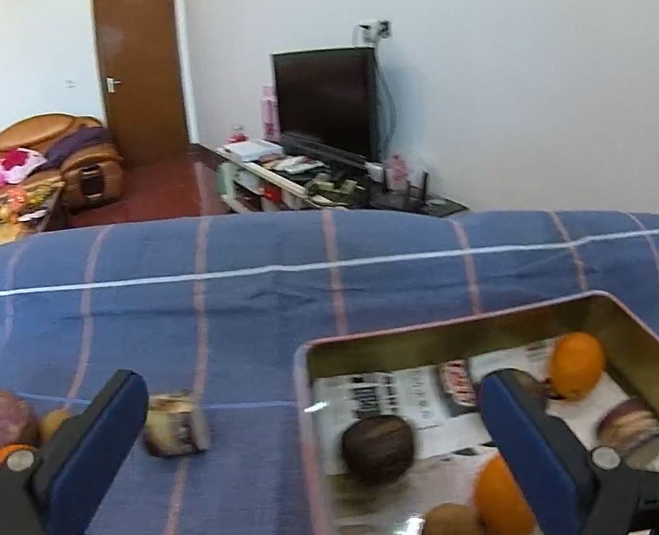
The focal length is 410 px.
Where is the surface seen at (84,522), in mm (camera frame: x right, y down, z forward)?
(-50, 54, 60)

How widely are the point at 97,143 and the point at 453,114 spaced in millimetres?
2938

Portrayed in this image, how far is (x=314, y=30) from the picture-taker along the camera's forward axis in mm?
1746

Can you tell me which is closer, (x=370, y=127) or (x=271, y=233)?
(x=271, y=233)

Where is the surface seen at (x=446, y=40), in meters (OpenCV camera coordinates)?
(0.402, -0.761, 1.163)

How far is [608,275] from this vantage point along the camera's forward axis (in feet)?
0.828

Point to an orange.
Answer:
[0,457]

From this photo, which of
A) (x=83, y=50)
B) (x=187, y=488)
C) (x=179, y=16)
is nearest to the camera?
(x=187, y=488)

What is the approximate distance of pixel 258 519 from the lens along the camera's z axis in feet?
0.506

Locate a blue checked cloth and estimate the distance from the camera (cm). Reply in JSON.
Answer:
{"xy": [257, 283], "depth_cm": 25.6}

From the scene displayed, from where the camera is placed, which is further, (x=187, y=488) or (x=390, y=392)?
(x=390, y=392)

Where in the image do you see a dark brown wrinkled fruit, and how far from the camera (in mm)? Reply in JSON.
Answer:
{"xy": [380, 449], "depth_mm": 161}

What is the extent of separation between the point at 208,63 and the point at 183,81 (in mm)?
821

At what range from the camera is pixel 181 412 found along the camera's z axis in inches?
6.99

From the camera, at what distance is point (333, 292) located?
0.256 metres

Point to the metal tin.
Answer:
[650,374]

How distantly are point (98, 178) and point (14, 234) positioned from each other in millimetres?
1585

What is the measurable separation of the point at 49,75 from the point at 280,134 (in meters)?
2.862

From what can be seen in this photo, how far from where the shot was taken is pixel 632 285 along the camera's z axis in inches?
9.87

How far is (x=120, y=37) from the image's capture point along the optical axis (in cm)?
318.5

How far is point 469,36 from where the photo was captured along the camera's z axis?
107.9cm
